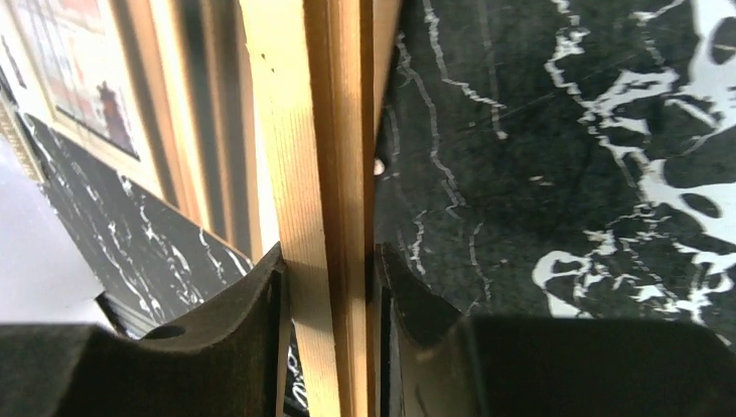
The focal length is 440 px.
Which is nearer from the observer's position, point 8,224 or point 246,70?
point 246,70

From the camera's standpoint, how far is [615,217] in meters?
0.13

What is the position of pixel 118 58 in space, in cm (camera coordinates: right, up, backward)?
(-14.0, 8.4, -23.8)

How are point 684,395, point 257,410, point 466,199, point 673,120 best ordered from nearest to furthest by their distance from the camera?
1. point 684,395
2. point 257,410
3. point 673,120
4. point 466,199

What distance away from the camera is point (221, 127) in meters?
0.21

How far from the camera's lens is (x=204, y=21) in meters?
0.18

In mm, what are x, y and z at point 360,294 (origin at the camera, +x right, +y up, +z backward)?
(-2, -28, -141)

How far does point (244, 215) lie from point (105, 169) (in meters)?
0.18

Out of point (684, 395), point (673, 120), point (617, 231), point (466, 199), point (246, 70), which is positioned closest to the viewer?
point (684, 395)

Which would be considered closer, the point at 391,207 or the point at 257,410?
the point at 257,410

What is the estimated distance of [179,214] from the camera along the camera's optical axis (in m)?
0.31

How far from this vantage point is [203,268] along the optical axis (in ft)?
1.10

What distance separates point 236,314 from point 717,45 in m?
0.12

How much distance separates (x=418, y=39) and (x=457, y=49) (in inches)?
0.54

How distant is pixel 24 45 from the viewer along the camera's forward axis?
0.977 ft

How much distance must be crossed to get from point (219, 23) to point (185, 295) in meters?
0.29

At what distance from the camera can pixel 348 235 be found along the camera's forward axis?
126 mm

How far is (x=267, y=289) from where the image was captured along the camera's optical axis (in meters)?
0.10

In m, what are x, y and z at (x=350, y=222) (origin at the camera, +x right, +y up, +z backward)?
(-0.005, -0.004, -0.124)

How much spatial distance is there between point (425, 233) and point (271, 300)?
0.10 m

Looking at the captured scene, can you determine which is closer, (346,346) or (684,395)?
(684,395)

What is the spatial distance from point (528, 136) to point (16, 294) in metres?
0.63

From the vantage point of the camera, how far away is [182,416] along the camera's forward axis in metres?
0.05
